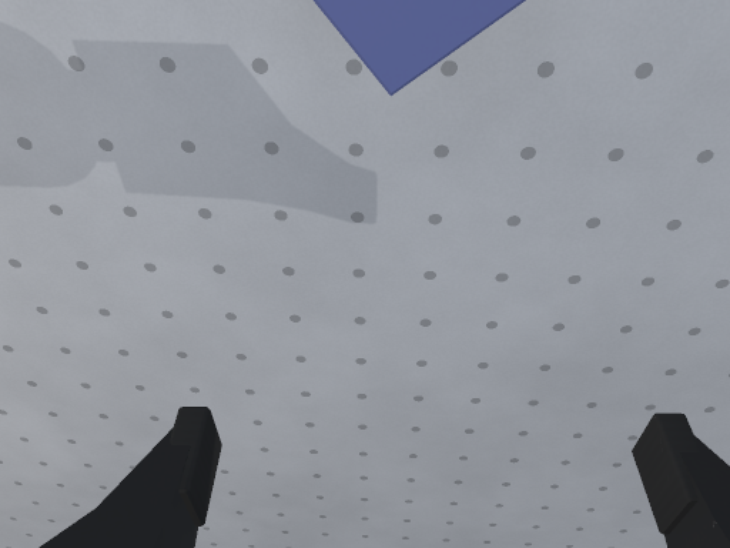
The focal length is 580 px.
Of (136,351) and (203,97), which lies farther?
(136,351)

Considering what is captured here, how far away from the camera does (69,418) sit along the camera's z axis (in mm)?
241

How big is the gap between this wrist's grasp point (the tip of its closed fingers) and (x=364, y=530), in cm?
20.0

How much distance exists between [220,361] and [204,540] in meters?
0.17

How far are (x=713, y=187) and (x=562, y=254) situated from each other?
0.04 meters

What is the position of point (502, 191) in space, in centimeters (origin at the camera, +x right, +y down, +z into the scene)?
(3.6, -2.1, 15.2)

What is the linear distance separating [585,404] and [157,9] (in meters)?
0.19

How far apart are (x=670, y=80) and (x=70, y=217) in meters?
0.16

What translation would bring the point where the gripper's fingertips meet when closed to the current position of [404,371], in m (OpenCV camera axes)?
(0.000, 0.000, 0.078)

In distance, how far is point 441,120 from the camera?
0.14 meters

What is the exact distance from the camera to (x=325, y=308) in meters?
0.19

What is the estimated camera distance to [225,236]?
0.17m

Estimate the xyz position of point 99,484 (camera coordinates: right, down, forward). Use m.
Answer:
(-0.129, 0.102, 0.282)

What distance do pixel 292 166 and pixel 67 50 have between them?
0.187ft

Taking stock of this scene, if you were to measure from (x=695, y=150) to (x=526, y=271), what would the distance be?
5.3cm

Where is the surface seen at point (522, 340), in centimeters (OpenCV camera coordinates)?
(5.2, 2.2, 19.2)

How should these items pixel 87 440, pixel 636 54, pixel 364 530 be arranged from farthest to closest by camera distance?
1. pixel 364 530
2. pixel 87 440
3. pixel 636 54

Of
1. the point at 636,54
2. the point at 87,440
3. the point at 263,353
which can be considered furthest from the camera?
the point at 87,440

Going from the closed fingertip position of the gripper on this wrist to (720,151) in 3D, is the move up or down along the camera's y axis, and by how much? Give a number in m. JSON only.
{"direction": "up", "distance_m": 0.064}

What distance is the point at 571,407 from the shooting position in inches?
8.54

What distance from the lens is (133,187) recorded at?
0.516 ft

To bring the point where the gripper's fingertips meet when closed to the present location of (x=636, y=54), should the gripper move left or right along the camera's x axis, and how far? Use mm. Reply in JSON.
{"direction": "right", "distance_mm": 45}

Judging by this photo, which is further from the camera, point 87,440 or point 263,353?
point 87,440

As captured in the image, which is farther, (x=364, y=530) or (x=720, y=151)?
(x=364, y=530)

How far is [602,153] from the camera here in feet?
0.47

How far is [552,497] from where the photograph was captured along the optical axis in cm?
26.7

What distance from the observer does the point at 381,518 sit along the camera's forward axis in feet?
0.96
